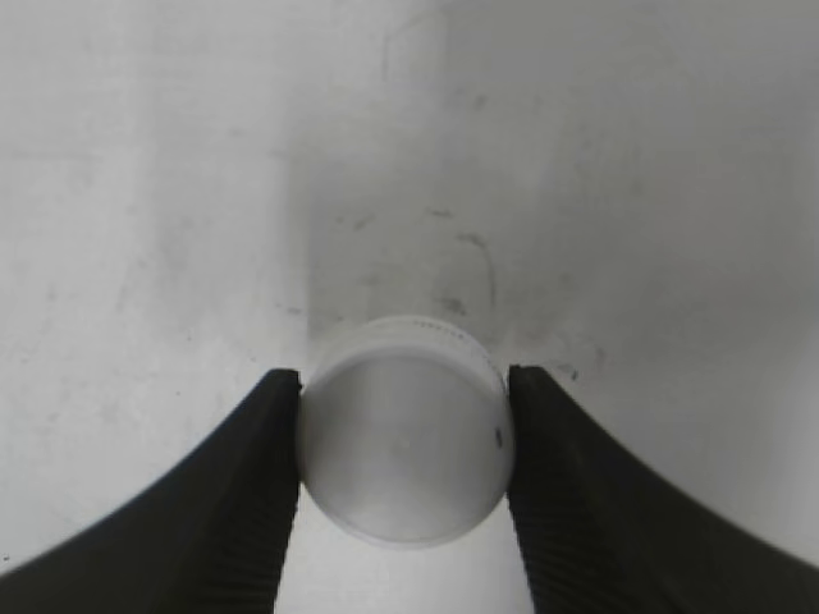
How wide is the round white cap seen at column 406, row 431 from the gripper's point of view?
a: 1.5 in
b: 1.0 in
=> a: 1.5 in
At what distance from the camera does the round white cap seen at column 406, row 431 appear?
a: 7.9 in
b: 4.3 in
=> b: 4.3 in
